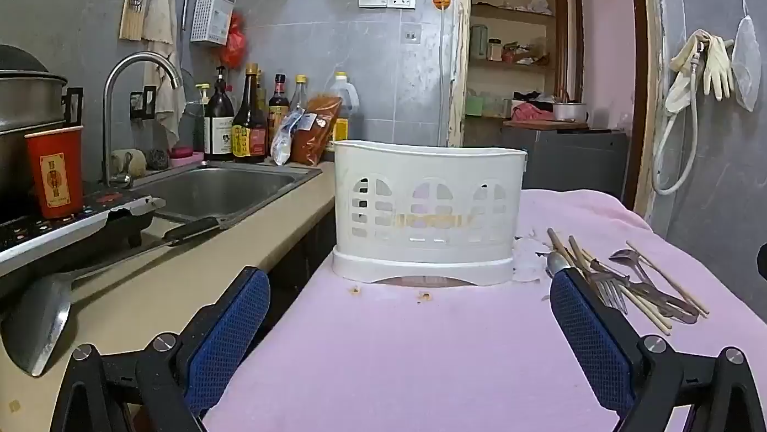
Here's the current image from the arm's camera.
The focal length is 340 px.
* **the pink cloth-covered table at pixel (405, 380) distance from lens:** 7.3 inches
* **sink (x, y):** (218, 187)
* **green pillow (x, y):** Green pillow not visible
